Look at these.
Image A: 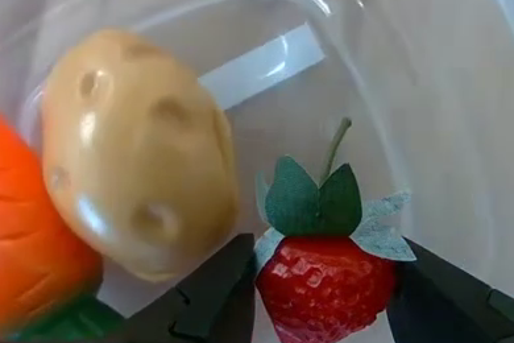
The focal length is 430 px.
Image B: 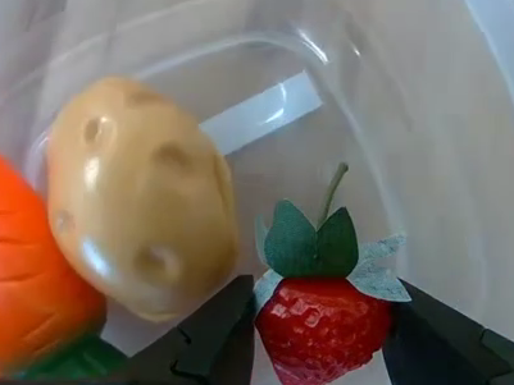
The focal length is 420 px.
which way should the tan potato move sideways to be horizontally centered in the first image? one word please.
right

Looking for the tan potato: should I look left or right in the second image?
left

